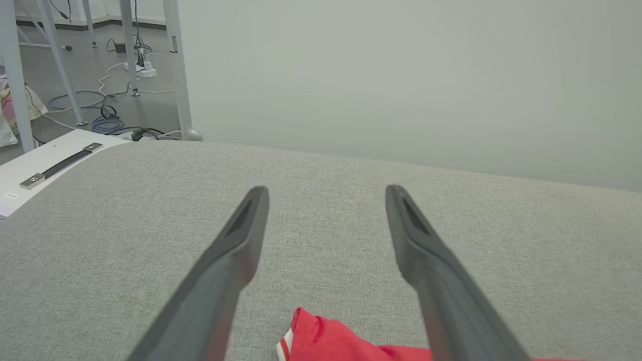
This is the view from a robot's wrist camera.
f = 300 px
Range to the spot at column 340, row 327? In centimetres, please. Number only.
21.5
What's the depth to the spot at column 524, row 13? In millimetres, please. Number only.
521
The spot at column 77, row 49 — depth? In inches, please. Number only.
78.4
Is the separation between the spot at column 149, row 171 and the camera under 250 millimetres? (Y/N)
N.
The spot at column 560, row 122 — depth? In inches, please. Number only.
25.0
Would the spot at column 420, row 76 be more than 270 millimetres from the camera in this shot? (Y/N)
Y.
